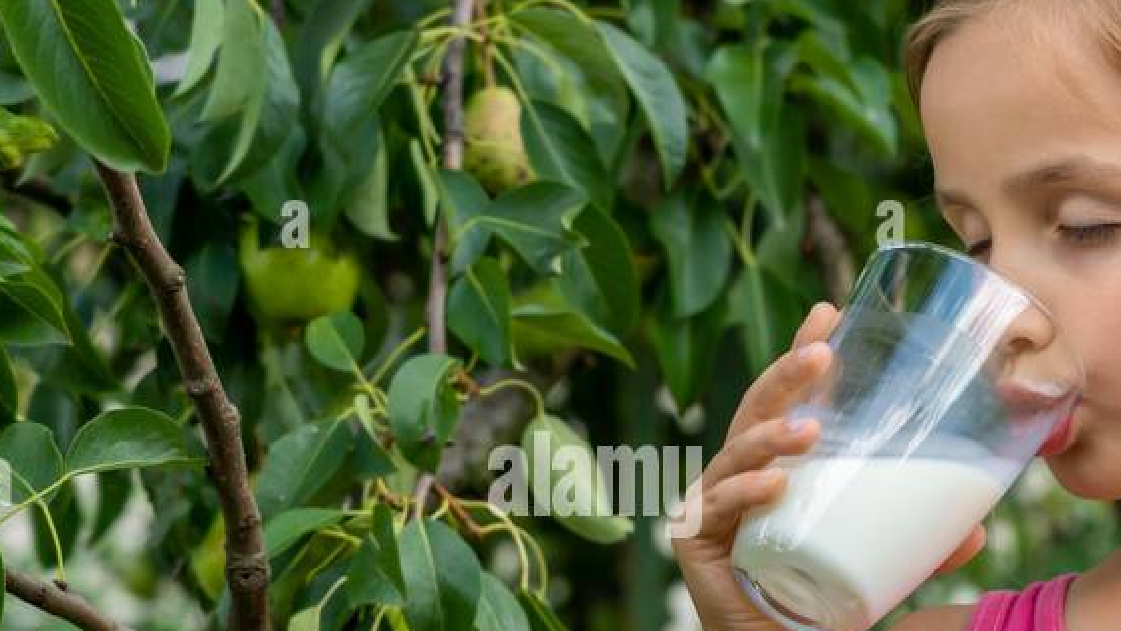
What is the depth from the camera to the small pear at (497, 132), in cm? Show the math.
Edge pixels: (486, 85), (502, 192)
Actual span across the view ≈ 6.1 cm
Span in pixels = √((502 - 486)² + (192 - 85)²) = 108 px
Focal length ≈ 2740 px
Depth = focal length · actual span / span in pixels = 2740 · 6.1 / 108 = 154.8 cm
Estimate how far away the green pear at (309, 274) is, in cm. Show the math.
Edge pixels: (243, 277), (362, 277)
Actual span across the view ≈ 6.8 cm
Span in pixels = 362 - 243 = 119 px
Depth = focal length · actual span / span in pixels = 2740 · 6.8 / 119 = 156.6 cm
